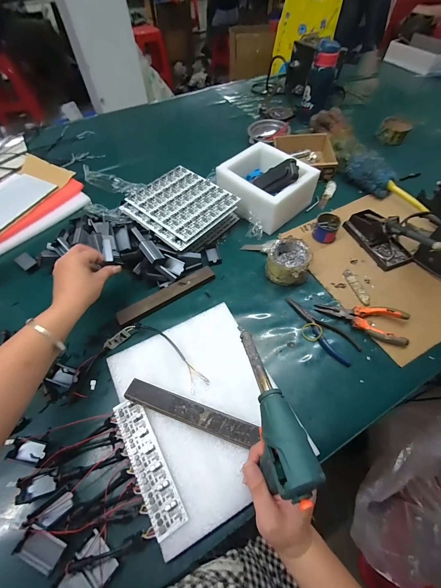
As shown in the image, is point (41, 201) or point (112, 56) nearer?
point (41, 201)

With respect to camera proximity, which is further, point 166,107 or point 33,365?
point 166,107

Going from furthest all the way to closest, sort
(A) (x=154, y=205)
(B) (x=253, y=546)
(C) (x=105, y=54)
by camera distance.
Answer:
(C) (x=105, y=54) → (A) (x=154, y=205) → (B) (x=253, y=546)

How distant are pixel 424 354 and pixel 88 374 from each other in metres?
0.568

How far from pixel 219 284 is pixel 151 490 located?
35.4 cm

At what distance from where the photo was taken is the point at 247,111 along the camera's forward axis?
0.922 metres

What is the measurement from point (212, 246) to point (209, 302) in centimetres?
15.0

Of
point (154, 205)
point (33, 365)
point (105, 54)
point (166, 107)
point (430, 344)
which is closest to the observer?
point (33, 365)

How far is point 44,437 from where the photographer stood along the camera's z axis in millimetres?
386

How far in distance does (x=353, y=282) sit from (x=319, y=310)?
0.323 ft

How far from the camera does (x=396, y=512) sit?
0.704 metres

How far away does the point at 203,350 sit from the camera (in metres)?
0.429

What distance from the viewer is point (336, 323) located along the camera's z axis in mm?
469

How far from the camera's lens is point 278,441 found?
0.238 meters

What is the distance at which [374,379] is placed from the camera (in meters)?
0.413

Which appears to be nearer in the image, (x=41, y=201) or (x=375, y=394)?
(x=375, y=394)

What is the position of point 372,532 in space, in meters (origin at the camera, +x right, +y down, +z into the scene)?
(0.405, 0.637, 0.672)

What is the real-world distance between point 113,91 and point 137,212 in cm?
203.3

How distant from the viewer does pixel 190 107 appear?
3.061 ft

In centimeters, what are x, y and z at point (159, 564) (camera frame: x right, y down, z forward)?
(-7.2, 31.7, 29.5)

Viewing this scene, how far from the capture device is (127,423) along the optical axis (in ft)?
1.228

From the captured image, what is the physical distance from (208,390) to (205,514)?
0.487 feet

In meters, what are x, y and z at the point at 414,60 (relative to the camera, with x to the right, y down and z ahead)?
(0.880, -1.060, 1.145)
